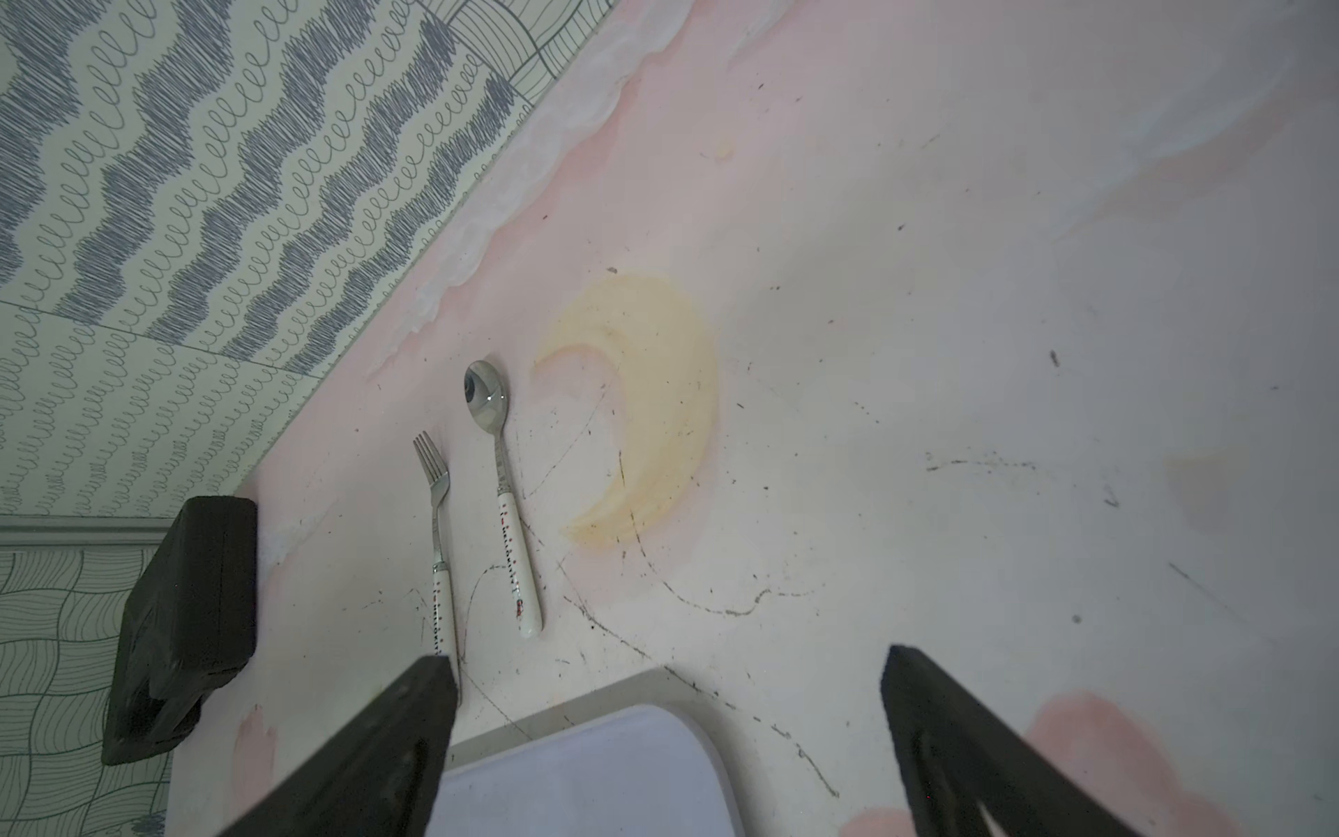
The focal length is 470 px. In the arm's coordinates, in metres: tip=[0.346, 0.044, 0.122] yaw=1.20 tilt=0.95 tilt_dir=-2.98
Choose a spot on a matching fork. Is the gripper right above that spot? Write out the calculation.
Matching fork: at (429, 457)
Going straight down, the gripper lands at: (830, 630)
Offset right in the image ≈ -0.301 m
Offset up in the image ≈ 0.098 m
Image right, in the arm's axes = (cos(yaw), sin(yaw)) = (cos(1.20), sin(1.20)) = (0.362, 0.932)
Image up, in the arm's axes = (-sin(yaw), cos(yaw)) = (-0.932, 0.362)
Move = offset right × image right + offset up × image up = -0.301 × (0.362, 0.932) + 0.098 × (-0.932, 0.362) = (-0.200, -0.245) m
Goal = tip + move = (0.346, 0.044) + (-0.200, -0.245) = (0.146, -0.201) m
Distance to move = √((-0.200)² + (-0.245)²) = 0.316 m
Lined up (within 0.02 m)? 0.316 ≥ 0.02, so no
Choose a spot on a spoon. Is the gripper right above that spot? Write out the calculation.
Spoon: at (485, 390)
Going straight down, the gripper lands at: (830, 630)
Offset right in the image ≈ -0.217 m
Offset up in the image ≈ 0.129 m
Image right, in the arm's axes = (cos(yaw), sin(yaw)) = (cos(1.20), sin(1.20)) = (0.362, 0.932)
Image up, in the arm's axes = (-sin(yaw), cos(yaw)) = (-0.932, 0.362)
Move = offset right × image right + offset up × image up = -0.217 × (0.362, 0.932) + 0.129 × (-0.932, 0.362) = (-0.199, -0.156) m
Goal = tip + move = (0.346, 0.044) + (-0.199, -0.156) = (0.147, -0.112) m
Distance to move = √((-0.199)² + (-0.156)²) = 0.253 m
Lined up (within 0.02 m)? 0.253 ≥ 0.02, so no
